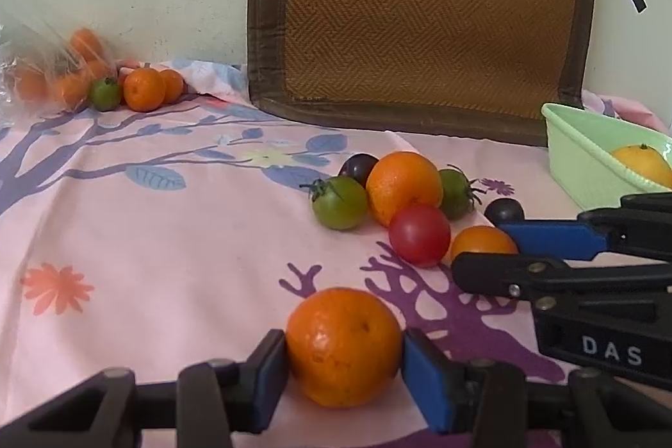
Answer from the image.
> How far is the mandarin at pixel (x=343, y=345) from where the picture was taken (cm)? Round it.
Its depth is about 13 cm.
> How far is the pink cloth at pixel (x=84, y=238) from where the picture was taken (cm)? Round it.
Its depth is about 20 cm.
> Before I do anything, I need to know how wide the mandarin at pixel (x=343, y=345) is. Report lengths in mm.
34 mm wide.
